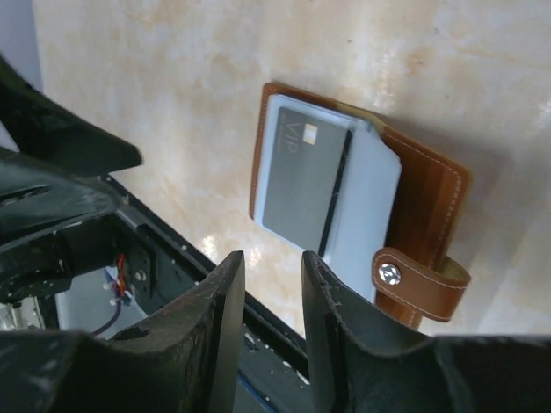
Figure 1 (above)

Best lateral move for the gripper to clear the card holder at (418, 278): left.
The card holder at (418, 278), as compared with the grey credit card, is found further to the right in the image.
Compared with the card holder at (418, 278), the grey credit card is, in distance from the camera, farther.
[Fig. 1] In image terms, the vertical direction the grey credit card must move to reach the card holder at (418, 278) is down.
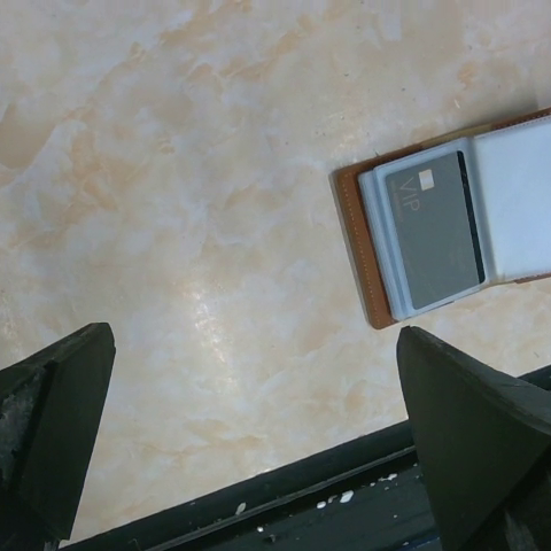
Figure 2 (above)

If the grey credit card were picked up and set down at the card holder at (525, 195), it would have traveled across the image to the right.
